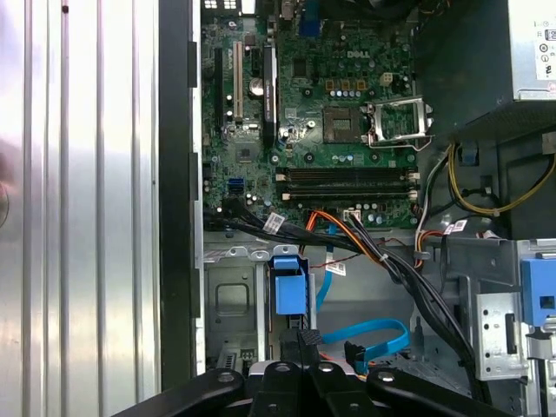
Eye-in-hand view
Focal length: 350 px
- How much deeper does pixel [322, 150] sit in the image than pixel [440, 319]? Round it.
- The gap is 0.11 m.
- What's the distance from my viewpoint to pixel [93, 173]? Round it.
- Its depth is about 0.39 m.
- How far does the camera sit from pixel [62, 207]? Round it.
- It's 0.39 m away.
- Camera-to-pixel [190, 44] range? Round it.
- It's roughly 0.23 m from the lens.
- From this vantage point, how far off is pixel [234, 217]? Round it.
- Somewhere near 0.34 m.
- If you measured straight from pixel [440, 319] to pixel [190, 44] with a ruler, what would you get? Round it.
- Roughly 0.28 m.
